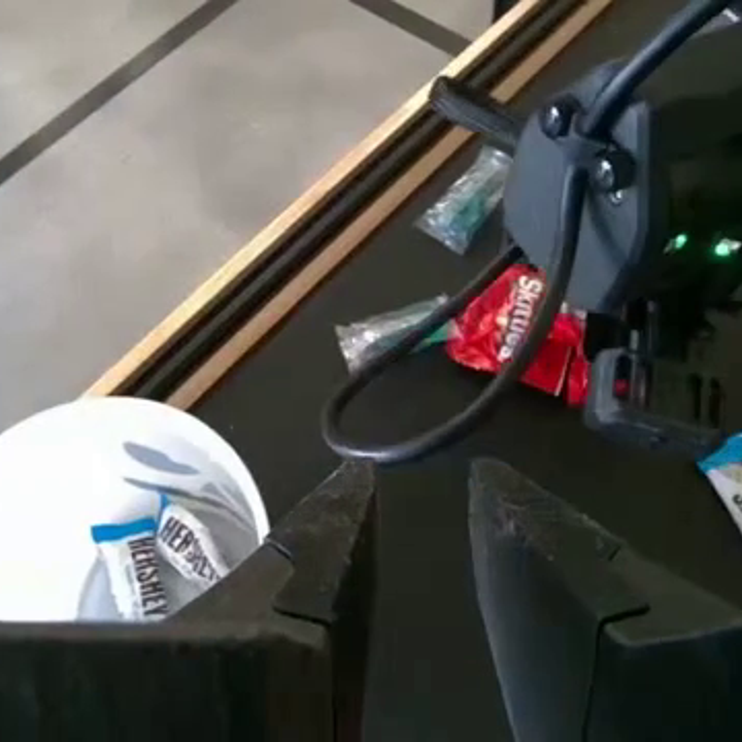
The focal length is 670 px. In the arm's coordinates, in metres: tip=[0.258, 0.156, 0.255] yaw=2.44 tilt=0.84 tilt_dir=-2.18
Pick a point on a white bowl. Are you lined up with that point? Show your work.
White bowl: pixel (58, 514)
Going straight down, the gripper lands at: (442, 654)
Error right in the image ≈ -0.186 m
Error up in the image ≈ 0.059 m
Image right, in the arm's axes = (cos(yaw), sin(yaw)) = (cos(2.44), sin(2.44)) = (-0.764, 0.645)
Image up, in the arm's axes = (-sin(yaw), cos(yaw)) = (-0.645, -0.764)
Move = error right × image right + error up × image up = -0.186 × (-0.764, 0.645) + 0.059 × (-0.645, -0.764) = (0.104, -0.165) m
Target = tip + move = (0.258, 0.156) + (0.104, -0.165) = (0.362, -0.009) m
Distance to move = √(0.104² + (-0.165)²) = 0.195 m
Lined up (within 0.02 m)? 0.195 ≥ 0.02, so no
